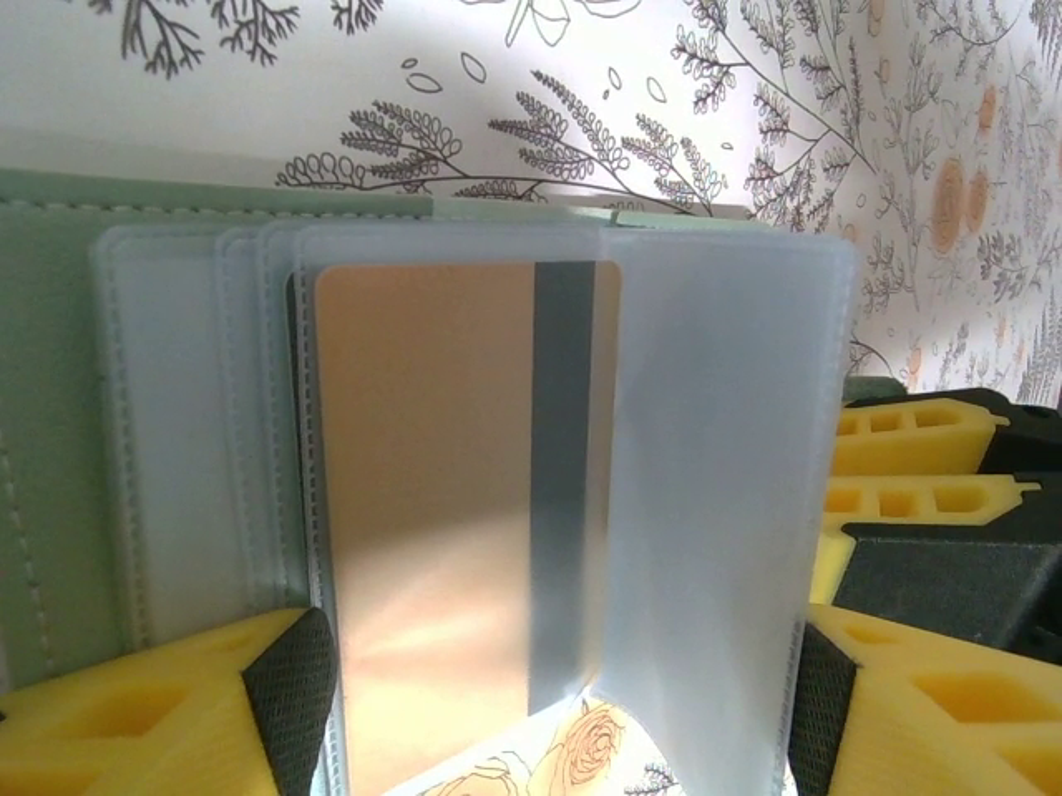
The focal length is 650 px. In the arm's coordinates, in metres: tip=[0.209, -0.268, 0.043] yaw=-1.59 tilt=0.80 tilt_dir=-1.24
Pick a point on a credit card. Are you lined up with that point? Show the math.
Credit card: at (435, 549)
Spot straight below the gripper: (461, 586)
Error right in the image ~ -0.005 m
Error up in the image ~ 0.009 m
Image right, in the arm's axes = (cos(yaw), sin(yaw)) = (cos(-1.59), sin(-1.59)) = (-0.019, -1.000)
Image up, in the arm's axes = (-sin(yaw), cos(yaw)) = (1.000, -0.019)
Move = error right * image right + error up * image up = -0.005 * (-0.019, -1.000) + 0.009 * (1.000, -0.019) = (0.009, 0.005) m
Target = tip + move = (0.209, -0.268) + (0.009, 0.005) = (0.218, -0.263) m
Length of the move = sqrt(0.009**2 + 0.005**2) = 0.010 m
Lined up (within 0.02 m)? 0.010 < 0.02, so yes
